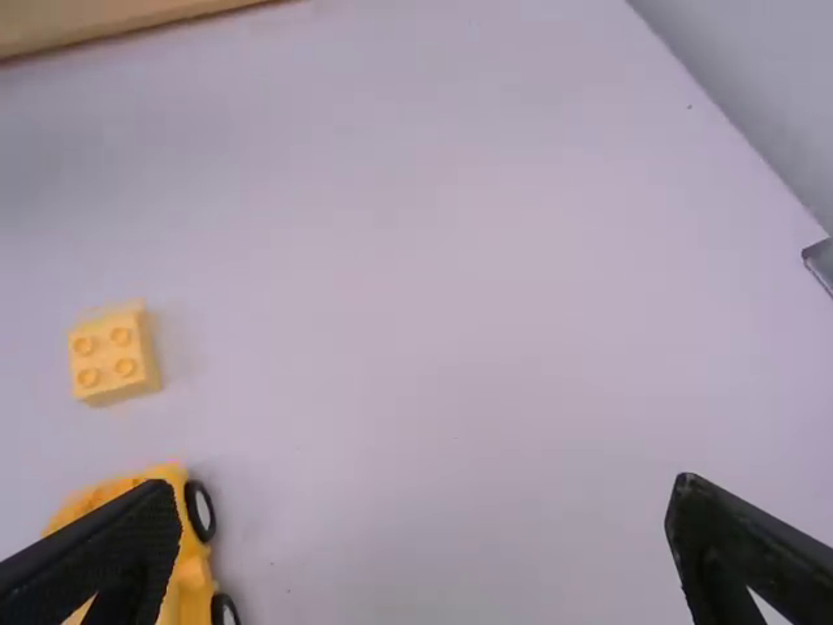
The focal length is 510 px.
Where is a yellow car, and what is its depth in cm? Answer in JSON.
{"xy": [191, 602], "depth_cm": 19.1}
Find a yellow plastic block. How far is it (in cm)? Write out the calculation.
Location: (111, 348)
Edge pixels: (102, 314), (119, 400)
Span in pixels = √((119 - 102)² + (400 - 314)²) = 88 px
True span ≈ 4.2 cm
Depth = focal length · true span / span in pixels = 510 · 4.2 / 88 = 24.3 cm
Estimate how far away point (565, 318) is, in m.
0.285
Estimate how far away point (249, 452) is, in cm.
24.4
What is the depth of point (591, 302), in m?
0.290
